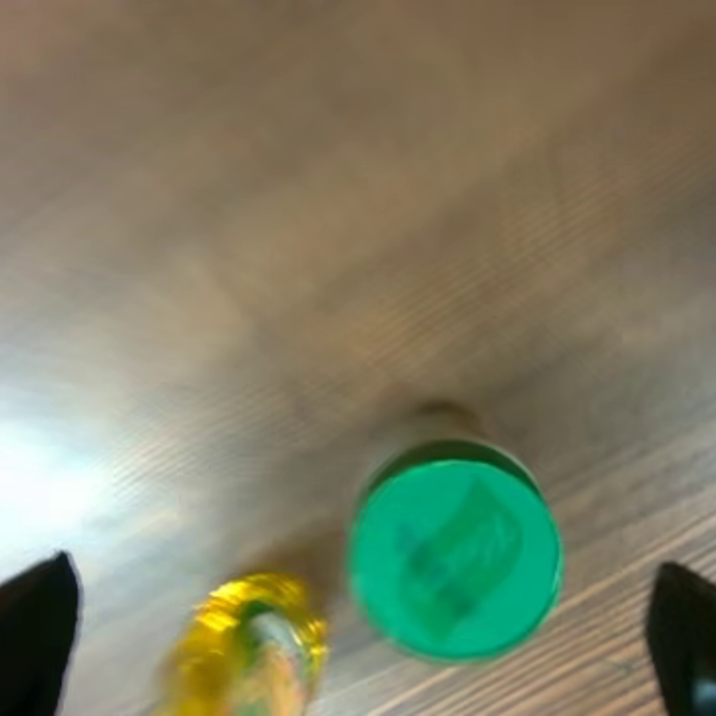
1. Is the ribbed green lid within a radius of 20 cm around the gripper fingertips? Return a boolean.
true
